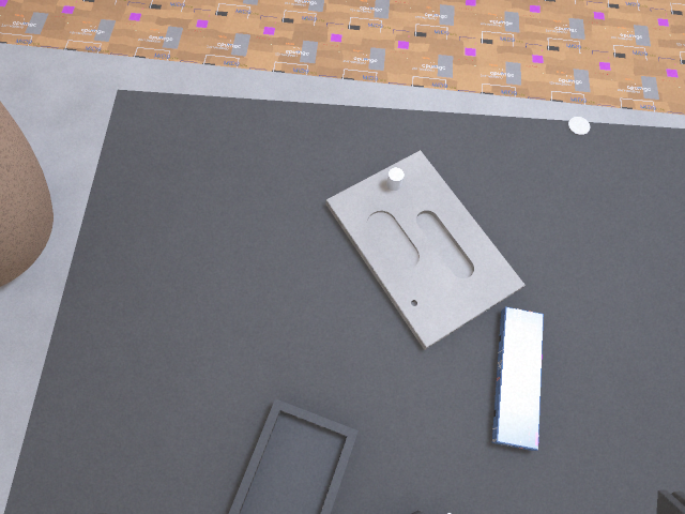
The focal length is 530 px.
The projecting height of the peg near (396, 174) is 15 mm.
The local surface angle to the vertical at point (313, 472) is 90°.
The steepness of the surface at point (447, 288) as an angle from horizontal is 0°.
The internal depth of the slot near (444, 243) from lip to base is 5 mm.
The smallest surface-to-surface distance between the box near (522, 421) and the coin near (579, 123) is 172 mm.
